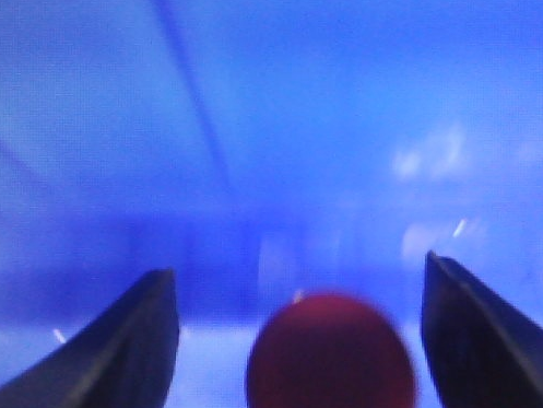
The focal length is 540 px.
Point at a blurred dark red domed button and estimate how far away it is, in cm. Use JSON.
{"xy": [332, 363], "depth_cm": 12.4}
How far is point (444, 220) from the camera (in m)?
0.215
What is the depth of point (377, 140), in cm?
16.8
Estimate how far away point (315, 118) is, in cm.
15.7
